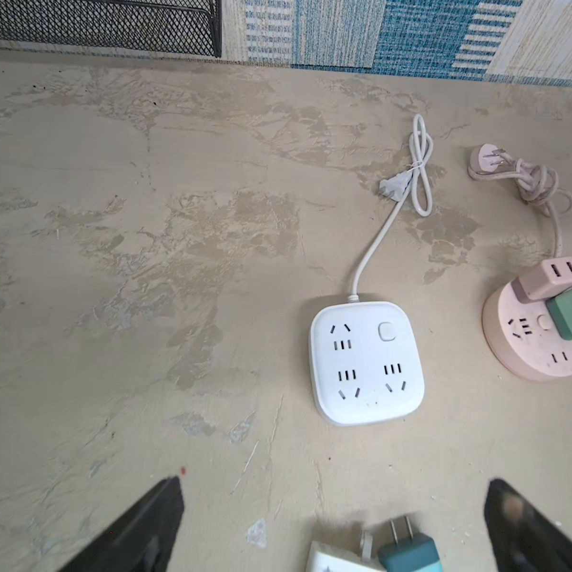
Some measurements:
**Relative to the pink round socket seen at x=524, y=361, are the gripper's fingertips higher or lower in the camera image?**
lower

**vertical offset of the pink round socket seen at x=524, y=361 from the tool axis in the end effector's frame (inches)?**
down by 4.7 inches

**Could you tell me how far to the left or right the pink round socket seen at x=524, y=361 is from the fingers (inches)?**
right by 7.3 inches

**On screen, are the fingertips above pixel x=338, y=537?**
yes

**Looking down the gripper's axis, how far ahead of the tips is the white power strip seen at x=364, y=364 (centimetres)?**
15.7 centimetres

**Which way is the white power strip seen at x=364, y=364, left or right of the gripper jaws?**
right

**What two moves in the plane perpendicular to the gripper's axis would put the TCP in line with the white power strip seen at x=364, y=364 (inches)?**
right by 1.2 inches; down by 4.1 inches

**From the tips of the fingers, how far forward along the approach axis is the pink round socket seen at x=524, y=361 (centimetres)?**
17.6 centimetres

